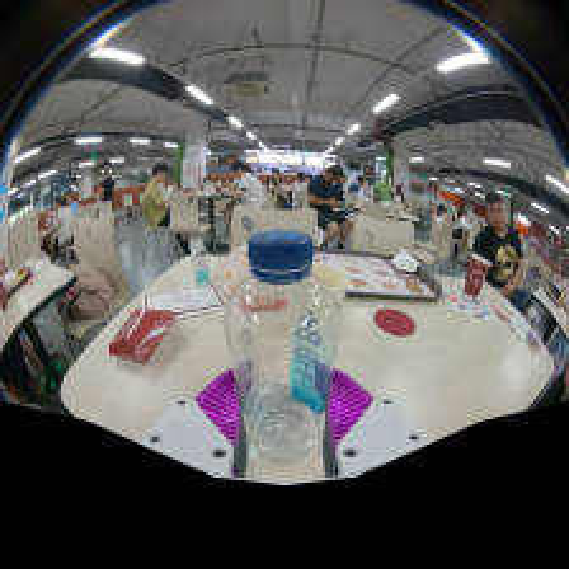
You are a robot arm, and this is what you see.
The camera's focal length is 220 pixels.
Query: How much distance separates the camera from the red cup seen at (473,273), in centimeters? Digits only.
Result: 49.9
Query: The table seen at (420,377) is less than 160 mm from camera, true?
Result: nope
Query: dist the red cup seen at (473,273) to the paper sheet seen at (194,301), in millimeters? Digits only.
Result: 775
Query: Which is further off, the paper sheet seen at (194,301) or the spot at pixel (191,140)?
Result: spot at pixel (191,140)
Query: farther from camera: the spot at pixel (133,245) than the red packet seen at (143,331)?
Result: yep
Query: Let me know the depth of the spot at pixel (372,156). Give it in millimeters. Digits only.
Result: 6696
